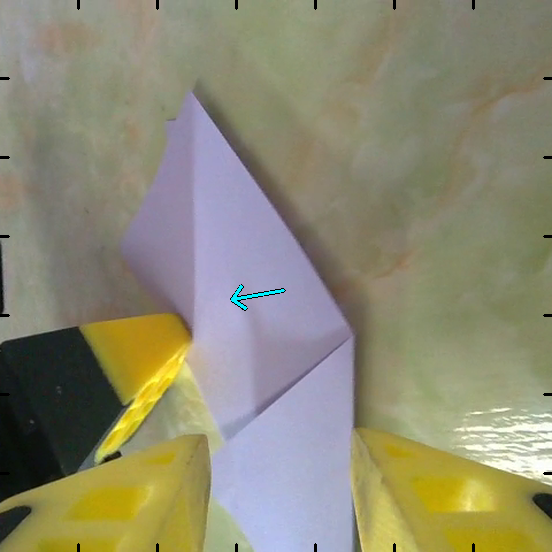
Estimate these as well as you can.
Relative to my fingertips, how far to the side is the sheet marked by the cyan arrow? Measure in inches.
0.6 inches to the left
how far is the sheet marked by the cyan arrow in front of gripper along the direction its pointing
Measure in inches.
3.1 inches
